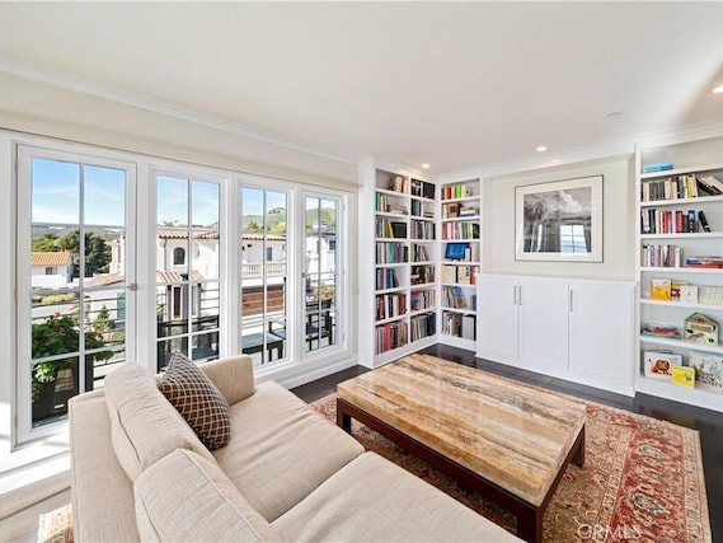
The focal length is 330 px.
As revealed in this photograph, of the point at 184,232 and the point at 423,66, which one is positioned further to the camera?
the point at 184,232

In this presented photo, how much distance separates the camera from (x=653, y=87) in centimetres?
200

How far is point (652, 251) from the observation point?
288 centimetres

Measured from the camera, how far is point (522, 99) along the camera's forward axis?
87.3 inches

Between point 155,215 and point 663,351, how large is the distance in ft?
14.7

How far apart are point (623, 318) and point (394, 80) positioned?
286 centimetres

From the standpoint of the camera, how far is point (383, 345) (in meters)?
3.86

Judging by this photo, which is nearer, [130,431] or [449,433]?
[130,431]

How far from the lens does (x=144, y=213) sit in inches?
96.1

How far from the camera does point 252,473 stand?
136 centimetres

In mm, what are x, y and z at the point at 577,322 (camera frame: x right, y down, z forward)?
(2167, 506, 3194)

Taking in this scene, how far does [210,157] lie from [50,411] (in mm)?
1984

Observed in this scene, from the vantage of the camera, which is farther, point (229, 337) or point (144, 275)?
point (229, 337)

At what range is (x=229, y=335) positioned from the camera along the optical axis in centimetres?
291

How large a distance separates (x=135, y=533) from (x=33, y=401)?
6.28 ft

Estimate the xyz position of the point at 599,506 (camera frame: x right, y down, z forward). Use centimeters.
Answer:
(122, 120, 162)

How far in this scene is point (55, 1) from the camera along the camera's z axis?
150 centimetres

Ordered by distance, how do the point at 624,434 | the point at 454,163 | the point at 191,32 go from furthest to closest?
the point at 454,163, the point at 624,434, the point at 191,32

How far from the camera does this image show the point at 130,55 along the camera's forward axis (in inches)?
73.1

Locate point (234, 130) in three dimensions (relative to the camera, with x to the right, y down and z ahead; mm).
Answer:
(-1035, -1162, 2789)

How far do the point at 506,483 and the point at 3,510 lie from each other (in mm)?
2506

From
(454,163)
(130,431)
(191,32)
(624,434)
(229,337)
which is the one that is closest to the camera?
(130,431)

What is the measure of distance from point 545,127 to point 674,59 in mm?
1012
